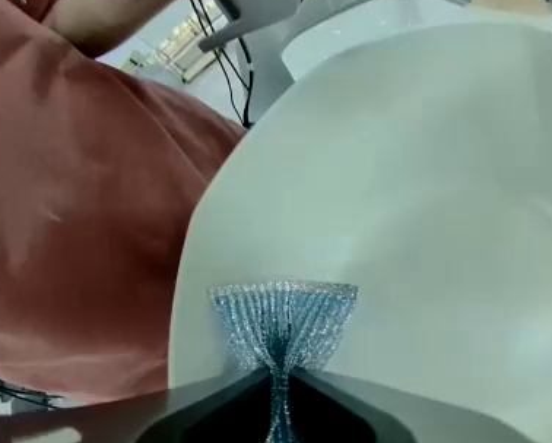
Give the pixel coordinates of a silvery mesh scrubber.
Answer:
(282, 317)

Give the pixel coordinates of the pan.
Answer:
(516, 224)

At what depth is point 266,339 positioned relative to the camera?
0.323ft

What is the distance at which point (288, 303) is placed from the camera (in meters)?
0.103

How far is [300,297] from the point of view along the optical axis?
10.3 centimetres

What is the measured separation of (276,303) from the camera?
0.103m
